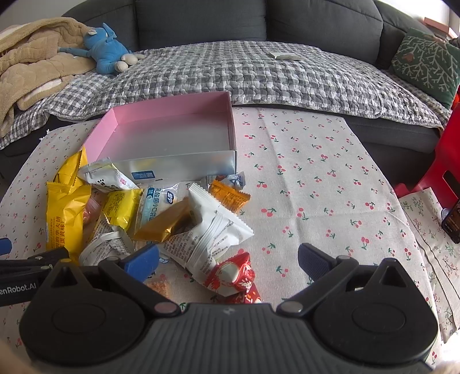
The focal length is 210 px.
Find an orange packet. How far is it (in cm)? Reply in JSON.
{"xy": [227, 196], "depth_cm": 24.9}
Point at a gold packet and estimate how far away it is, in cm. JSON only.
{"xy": [164, 223], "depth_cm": 19.6}
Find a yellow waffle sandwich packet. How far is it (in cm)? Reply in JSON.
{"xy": [65, 213], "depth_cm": 17.9}
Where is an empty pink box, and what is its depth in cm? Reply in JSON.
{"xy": [103, 127], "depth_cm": 35.0}
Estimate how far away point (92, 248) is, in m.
0.16
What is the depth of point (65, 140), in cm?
39.2
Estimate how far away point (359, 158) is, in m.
0.32
